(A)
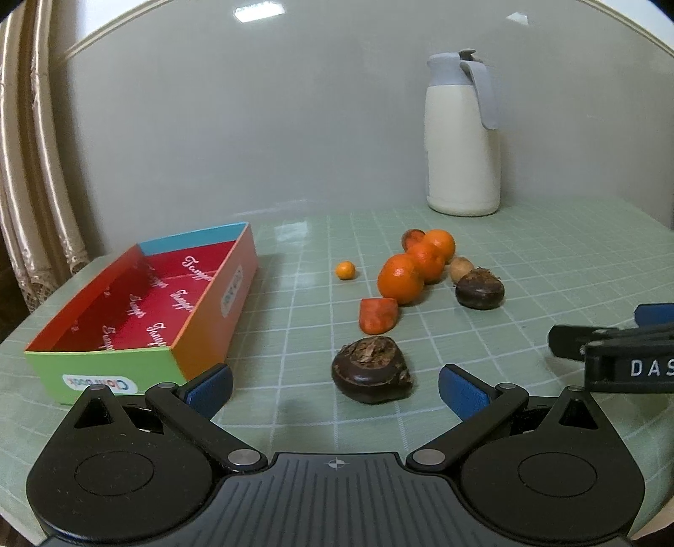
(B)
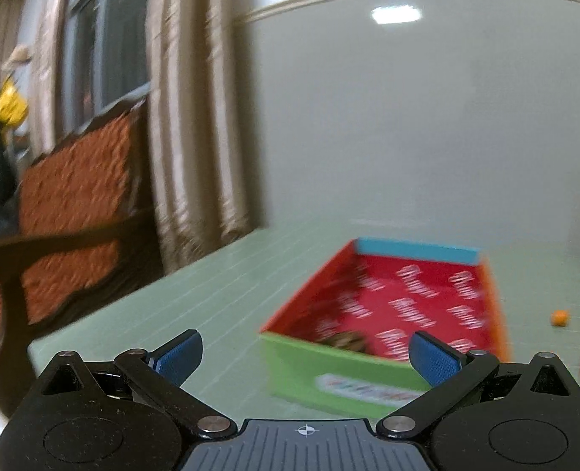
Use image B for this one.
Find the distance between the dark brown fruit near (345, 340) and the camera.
237 millimeters
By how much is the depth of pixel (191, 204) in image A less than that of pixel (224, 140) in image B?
99 millimeters
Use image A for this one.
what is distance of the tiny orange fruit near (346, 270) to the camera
321 millimeters
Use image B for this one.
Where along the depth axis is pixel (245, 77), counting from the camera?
707 millimeters
